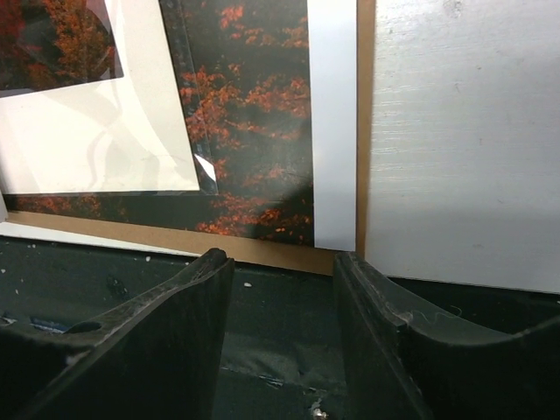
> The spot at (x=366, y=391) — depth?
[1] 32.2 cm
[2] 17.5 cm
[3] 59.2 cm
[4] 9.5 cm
4
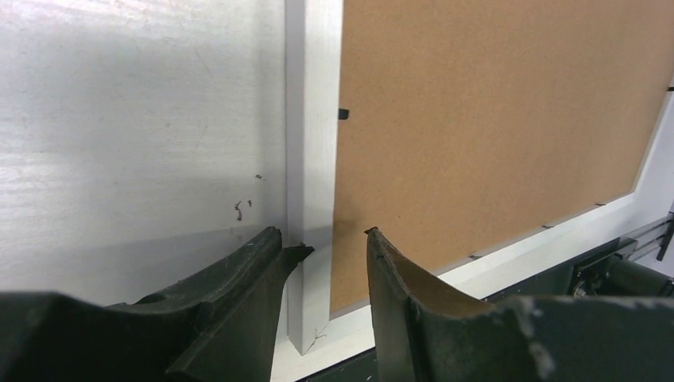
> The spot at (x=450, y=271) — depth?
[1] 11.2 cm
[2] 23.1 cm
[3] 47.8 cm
2
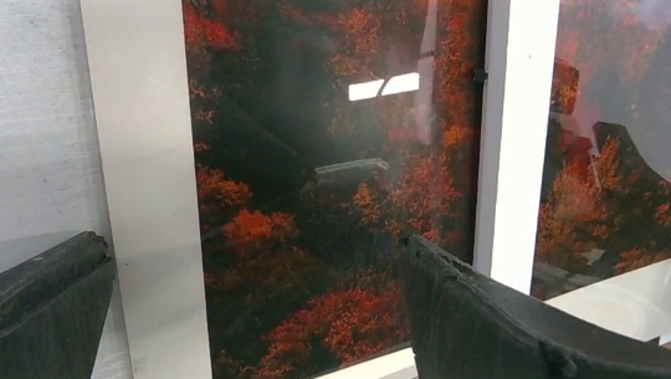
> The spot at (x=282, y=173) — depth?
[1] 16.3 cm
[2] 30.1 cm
1
